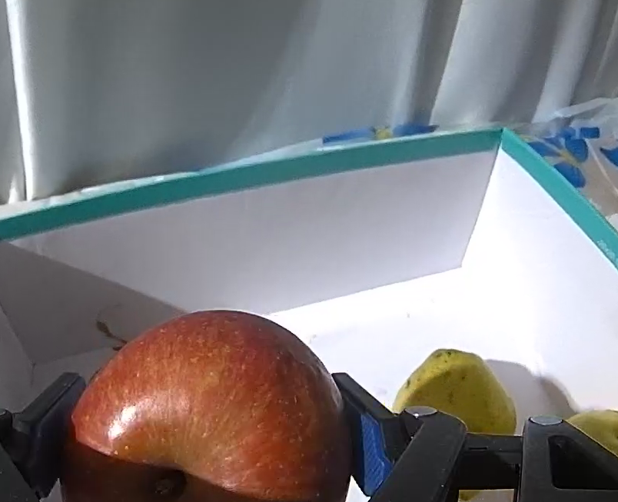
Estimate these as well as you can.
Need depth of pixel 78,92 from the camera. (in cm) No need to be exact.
35 centimetres
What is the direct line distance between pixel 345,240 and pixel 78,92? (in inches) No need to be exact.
8 inches
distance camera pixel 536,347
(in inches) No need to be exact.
13 inches
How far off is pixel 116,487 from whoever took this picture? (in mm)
97 millimetres
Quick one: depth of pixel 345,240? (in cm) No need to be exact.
32 centimetres
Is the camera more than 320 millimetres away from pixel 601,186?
yes
